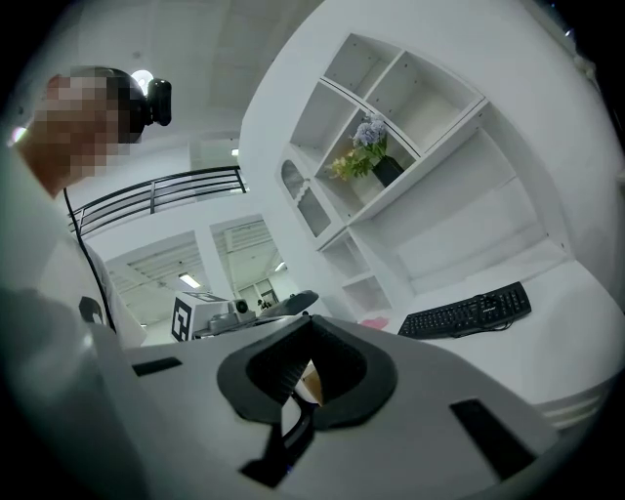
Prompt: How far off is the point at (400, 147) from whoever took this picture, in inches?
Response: 18.3 in

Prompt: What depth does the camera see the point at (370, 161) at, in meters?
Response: 0.540 m

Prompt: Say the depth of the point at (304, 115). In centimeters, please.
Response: 64.3 cm

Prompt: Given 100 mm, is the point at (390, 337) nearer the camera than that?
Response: yes

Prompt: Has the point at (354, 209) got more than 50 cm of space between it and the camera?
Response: yes

